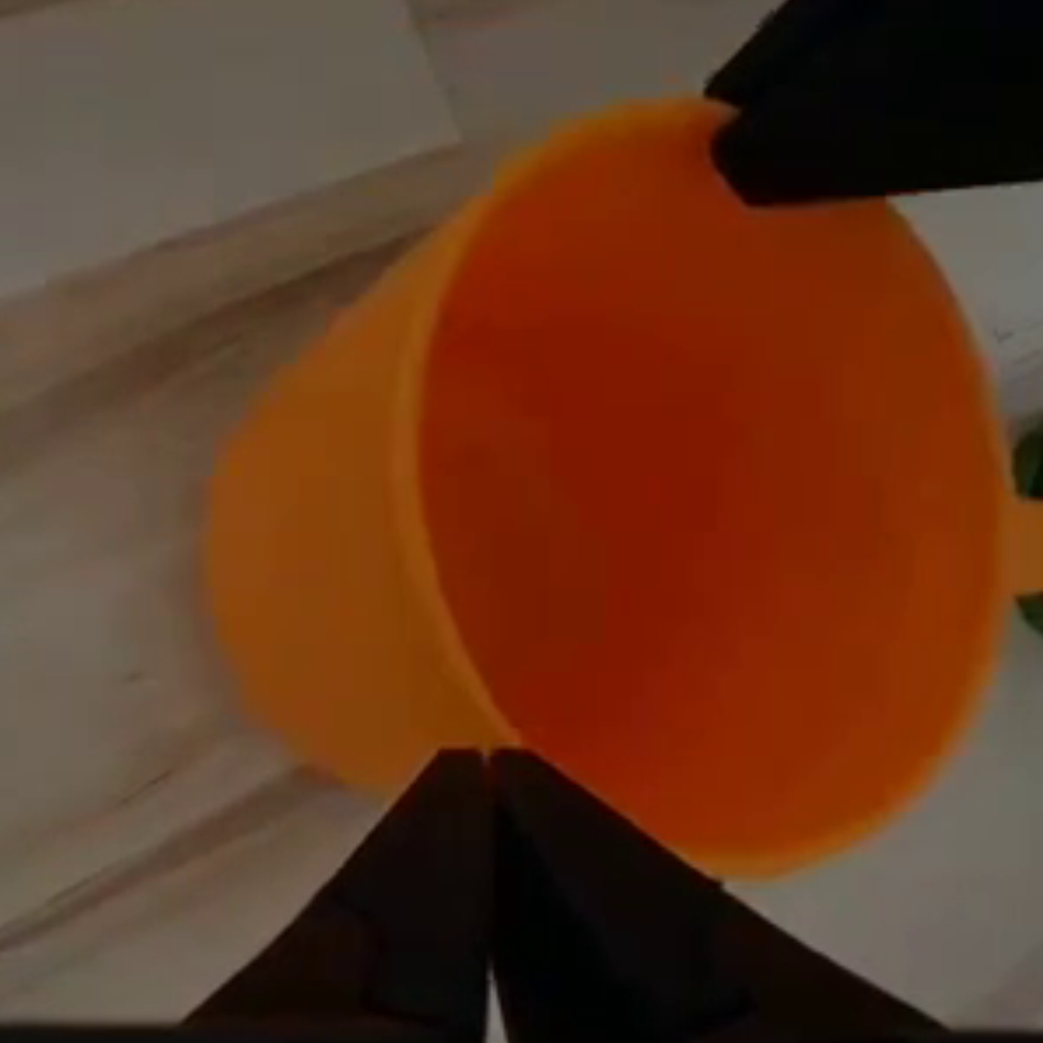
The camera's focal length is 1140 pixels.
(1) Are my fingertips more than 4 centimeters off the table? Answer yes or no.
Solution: Yes
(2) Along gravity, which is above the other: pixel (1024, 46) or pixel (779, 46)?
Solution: Pixel (1024, 46)
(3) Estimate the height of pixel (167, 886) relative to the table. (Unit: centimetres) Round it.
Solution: 0 centimeters
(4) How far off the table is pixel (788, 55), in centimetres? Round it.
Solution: 10 centimeters
